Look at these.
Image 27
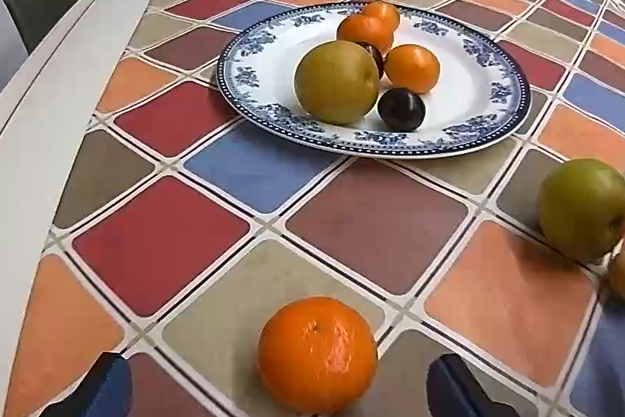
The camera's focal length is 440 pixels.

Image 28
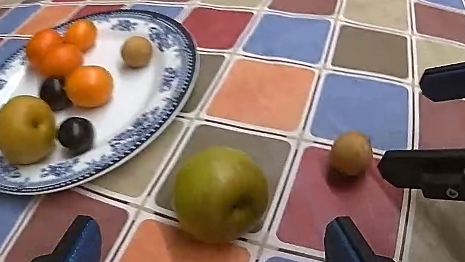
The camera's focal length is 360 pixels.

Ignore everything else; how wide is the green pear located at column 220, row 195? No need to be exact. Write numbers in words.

forty-seven millimetres

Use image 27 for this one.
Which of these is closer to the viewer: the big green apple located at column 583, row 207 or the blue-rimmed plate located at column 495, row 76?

the big green apple

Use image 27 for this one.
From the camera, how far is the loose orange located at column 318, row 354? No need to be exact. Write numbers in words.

one hundred thirty-three millimetres

